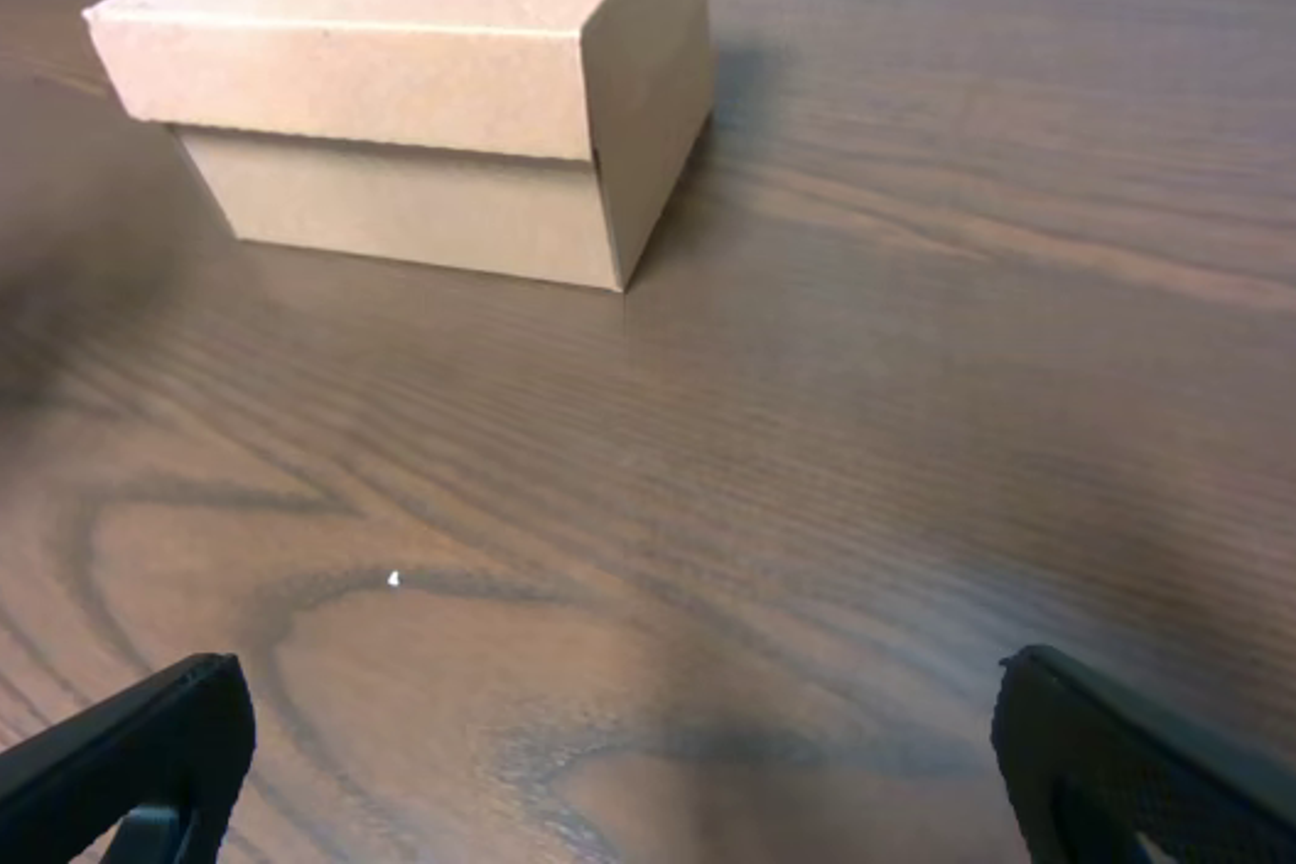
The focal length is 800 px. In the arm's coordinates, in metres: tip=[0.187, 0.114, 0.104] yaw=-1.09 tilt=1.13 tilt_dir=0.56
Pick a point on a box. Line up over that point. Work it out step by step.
Box: at (450, 123)
Where the gripper would land: below the picture
Error right in the picture ≈ -0.062 m
Error up in the picture ≈ 0.206 m
Picture right, in the arm's axes = (cos(yaw), sin(yaw)) = (cos(-1.09), sin(-1.09)) = (0.462, -0.887)
Picture up, in the arm's axes = (-sin(yaw), cos(yaw)) = (0.887, 0.462)
Move = error right · picture right + error up · picture up = -0.062 · (0.462, -0.887) + 0.206 · (0.887, 0.462) = (0.154, 0.150) m
Target = tip + move = (0.187, 0.114) + (0.154, 0.150) = (0.341, 0.264) m
Distance to move = √(0.154² + 0.150²) = 0.215 m
Lined up before moving (within 0.02 m)? 0.215 ≥ 0.02, so no
